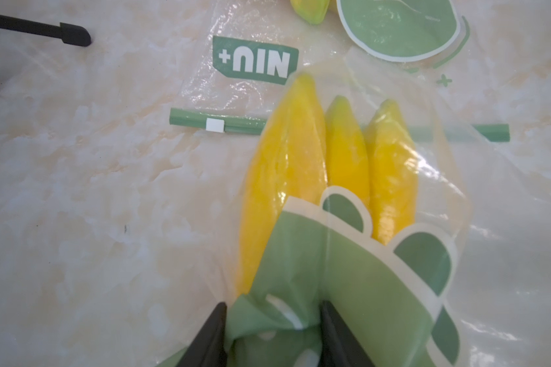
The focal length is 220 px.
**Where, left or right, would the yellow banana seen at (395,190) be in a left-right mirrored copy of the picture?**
left

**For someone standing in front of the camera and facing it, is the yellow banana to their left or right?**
left

